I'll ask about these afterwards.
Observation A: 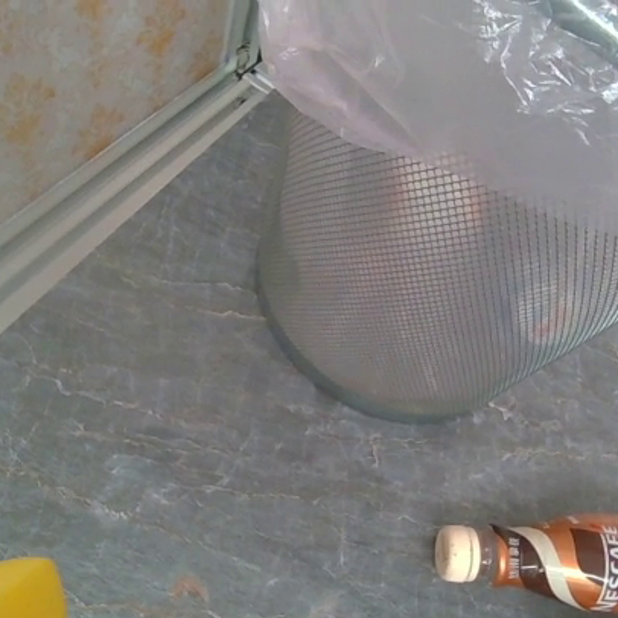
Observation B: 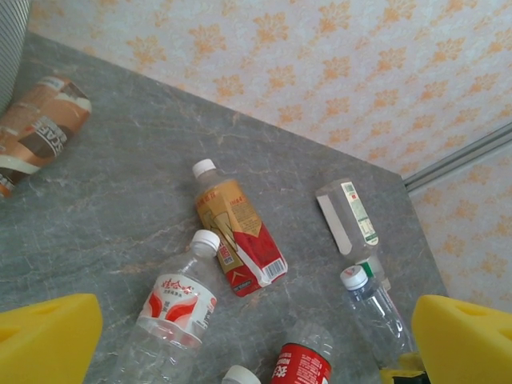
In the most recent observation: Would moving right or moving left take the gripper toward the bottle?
left

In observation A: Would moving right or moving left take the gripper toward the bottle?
right

